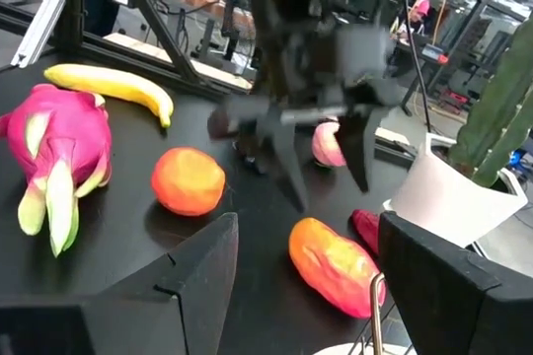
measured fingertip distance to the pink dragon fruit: 27.6 centimeters
